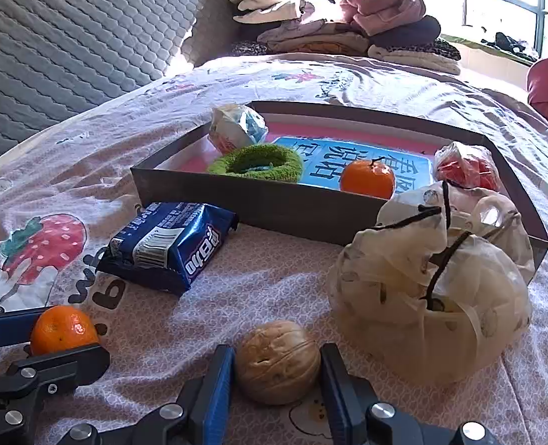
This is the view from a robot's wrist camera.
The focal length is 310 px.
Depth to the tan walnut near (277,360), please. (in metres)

The depth of the tan walnut near (277,360) is 0.098 m.

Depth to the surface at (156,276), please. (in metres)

The depth of the surface at (156,276) is 0.151 m.

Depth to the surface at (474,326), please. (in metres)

The depth of the surface at (474,326) is 0.089 m.

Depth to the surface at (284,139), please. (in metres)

The depth of the surface at (284,139) is 0.340 m.

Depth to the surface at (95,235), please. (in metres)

The depth of the surface at (95,235) is 0.208 m.

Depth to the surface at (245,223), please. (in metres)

The depth of the surface at (245,223) is 0.206 m.

